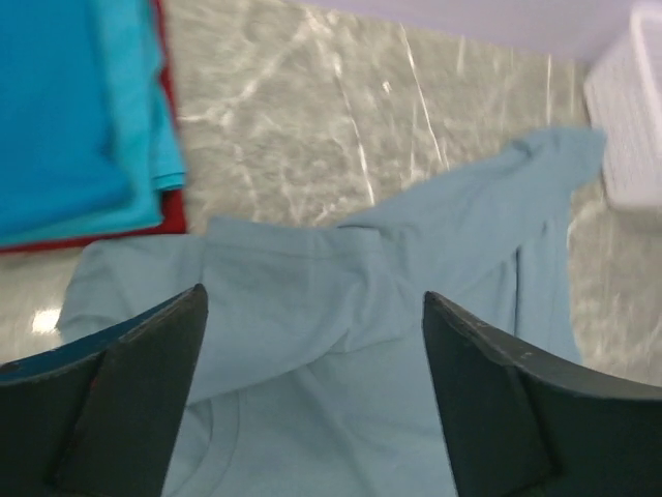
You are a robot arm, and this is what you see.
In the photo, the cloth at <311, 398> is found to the left of the gripper.
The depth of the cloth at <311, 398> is 35.9 centimetres.
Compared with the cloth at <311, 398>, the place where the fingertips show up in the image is higher.
